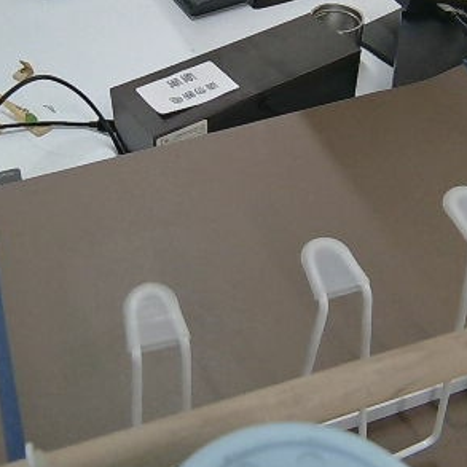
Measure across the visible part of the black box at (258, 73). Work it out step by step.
Physical size ≈ 23.8 cm
Endpoints: (113, 110), (359, 48)
Size in the image = √((359 - 113)² + (110 - 48)²) = 254 px
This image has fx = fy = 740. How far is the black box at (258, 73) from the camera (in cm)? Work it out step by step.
Distance = focal length × physical size / size in the image = 740 × 23.8 / 254 = 69.3 cm
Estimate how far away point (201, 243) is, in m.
0.48
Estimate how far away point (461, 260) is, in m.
0.47
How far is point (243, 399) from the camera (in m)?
0.21
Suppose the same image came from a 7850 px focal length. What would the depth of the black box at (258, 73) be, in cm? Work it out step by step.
Distance = focal length × physical size / size in the image = 7850 × 23.8 / 254 = 735.6 cm
